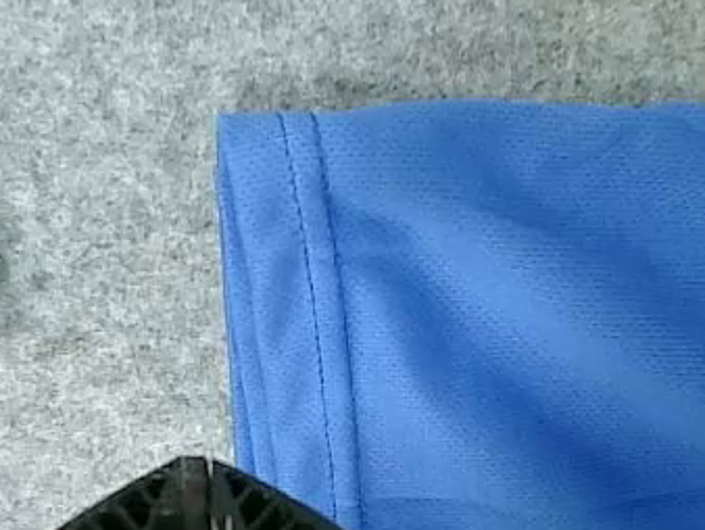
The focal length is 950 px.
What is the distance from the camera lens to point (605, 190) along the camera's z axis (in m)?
0.193

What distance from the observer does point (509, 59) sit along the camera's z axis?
18.6cm

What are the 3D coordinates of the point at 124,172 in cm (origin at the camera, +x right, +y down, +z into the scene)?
(-4.5, -1.8, 18.4)

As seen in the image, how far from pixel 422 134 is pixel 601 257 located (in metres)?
0.045

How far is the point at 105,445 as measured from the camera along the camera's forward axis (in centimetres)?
20.0

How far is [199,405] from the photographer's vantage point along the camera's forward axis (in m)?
0.199

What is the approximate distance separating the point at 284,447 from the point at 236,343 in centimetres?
2.6

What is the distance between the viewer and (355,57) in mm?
183

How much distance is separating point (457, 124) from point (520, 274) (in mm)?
34

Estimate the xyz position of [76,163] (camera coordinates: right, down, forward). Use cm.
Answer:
(-5.4, -2.0, 18.3)

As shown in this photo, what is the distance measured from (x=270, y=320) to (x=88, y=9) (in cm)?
6.9

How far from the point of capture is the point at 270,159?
0.180 meters

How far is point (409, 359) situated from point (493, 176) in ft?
0.135

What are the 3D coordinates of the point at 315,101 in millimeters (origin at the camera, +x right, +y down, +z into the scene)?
(-7, -31, 184)

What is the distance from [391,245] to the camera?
19.1 centimetres

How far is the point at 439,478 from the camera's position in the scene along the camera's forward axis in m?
0.208

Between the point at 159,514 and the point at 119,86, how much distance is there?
9.5 centimetres

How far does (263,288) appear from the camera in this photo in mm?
190
